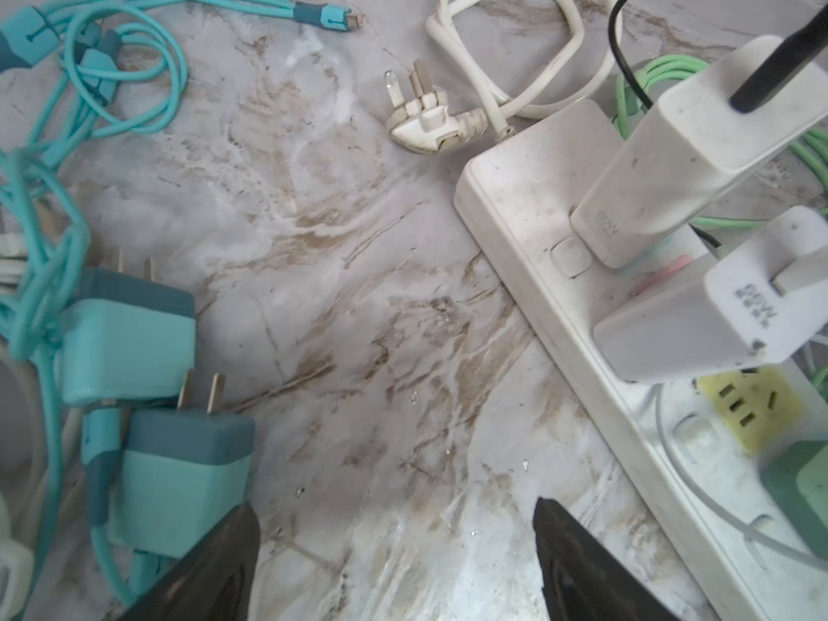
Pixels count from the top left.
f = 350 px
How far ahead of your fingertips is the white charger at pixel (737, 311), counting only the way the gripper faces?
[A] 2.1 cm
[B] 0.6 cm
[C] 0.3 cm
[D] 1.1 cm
[A]
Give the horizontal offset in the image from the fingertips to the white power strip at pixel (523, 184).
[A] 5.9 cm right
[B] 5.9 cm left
[A]
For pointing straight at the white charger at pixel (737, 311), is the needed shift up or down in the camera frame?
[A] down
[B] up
[B]
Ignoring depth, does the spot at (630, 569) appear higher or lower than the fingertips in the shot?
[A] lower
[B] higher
[A]
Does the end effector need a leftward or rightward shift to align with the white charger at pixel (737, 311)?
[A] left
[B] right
[B]
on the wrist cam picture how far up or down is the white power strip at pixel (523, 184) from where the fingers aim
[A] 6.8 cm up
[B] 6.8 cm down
[A]
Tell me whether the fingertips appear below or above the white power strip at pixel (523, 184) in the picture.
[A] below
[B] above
[A]
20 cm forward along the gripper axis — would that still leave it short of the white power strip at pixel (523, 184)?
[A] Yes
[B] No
[B]
